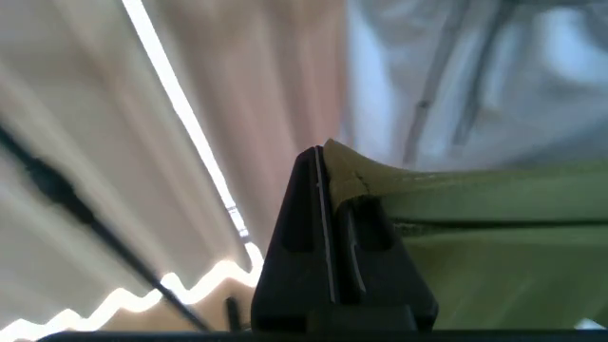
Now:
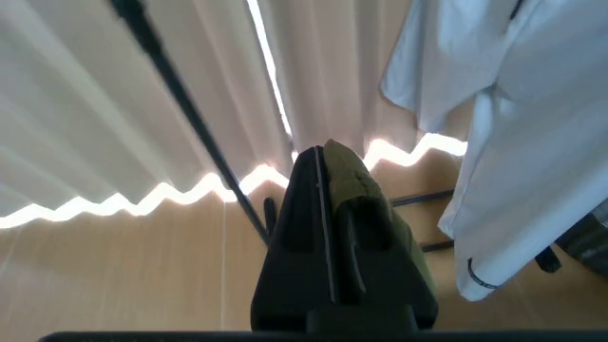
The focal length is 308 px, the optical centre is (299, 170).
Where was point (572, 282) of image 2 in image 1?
out of view
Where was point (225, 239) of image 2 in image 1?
out of view
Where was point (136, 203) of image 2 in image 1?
[87, 317]
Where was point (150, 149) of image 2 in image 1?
[101, 261]
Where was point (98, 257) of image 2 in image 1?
out of view
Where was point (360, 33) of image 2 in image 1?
[297, 140]
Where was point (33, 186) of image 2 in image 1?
out of view
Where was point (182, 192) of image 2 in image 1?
[140, 296]
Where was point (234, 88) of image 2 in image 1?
[184, 198]
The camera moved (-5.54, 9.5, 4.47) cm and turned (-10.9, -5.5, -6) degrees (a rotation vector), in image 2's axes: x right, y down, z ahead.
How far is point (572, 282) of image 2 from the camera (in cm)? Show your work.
Match in image 1: out of view, so can't triangulate
Depth: about 79.1 cm
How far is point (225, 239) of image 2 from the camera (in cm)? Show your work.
Match in image 1: out of view, so can't triangulate
Depth: about 100.6 cm
